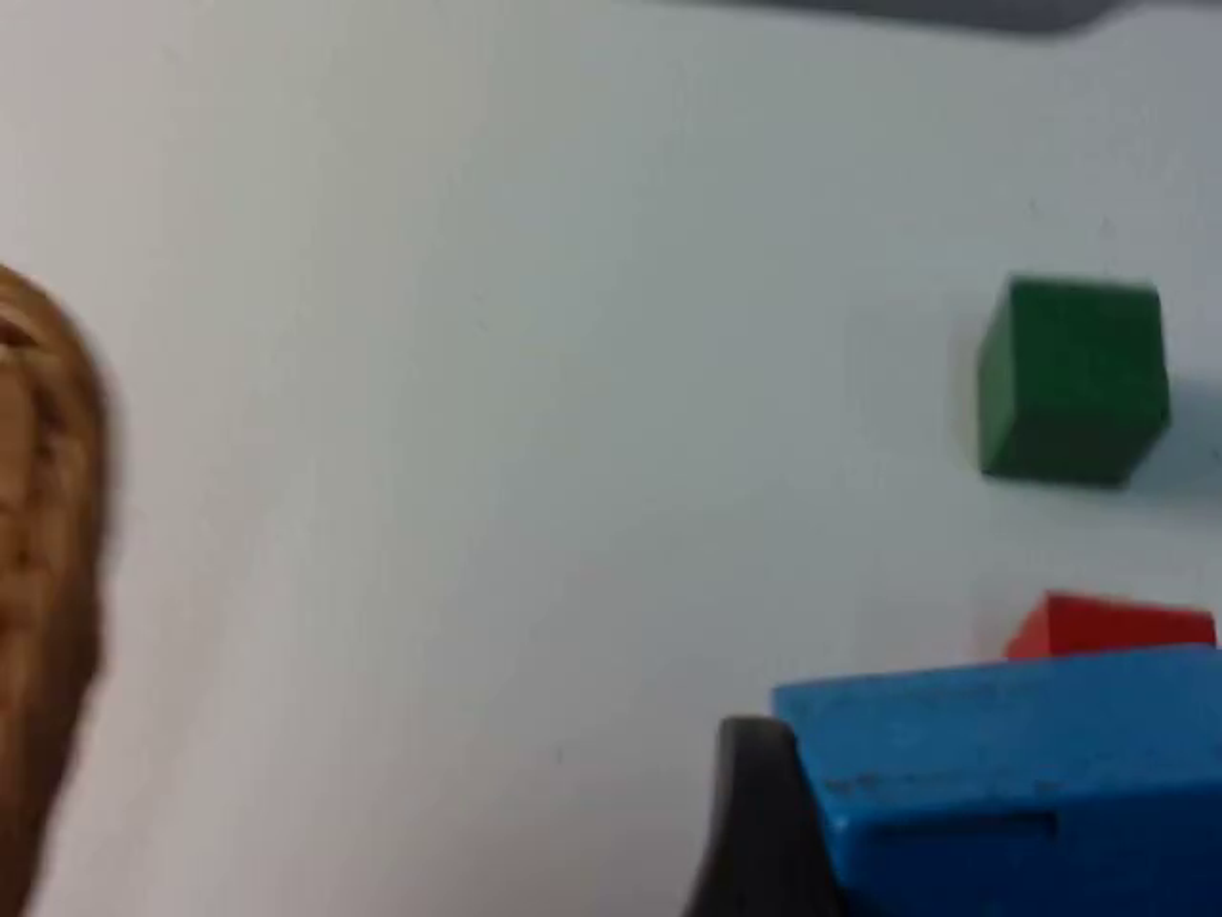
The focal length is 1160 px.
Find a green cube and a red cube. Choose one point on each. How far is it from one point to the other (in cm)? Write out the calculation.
Green cube: pixel (1072, 373), depth ≈ 37.2 cm
Red cube: pixel (1066, 625), depth ≈ 34.4 cm
Gap in the image plane ≈ 7.8 cm
Depth gap = 37.2 - 34.4 = 2.8 cm
Total distance = √(gap in the image plane² + depth gap²) = √(7.8² + 2.8²) = 8.3 cm
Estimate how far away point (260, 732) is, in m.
0.388
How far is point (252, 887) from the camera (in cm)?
36.9
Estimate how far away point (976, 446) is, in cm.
42.1
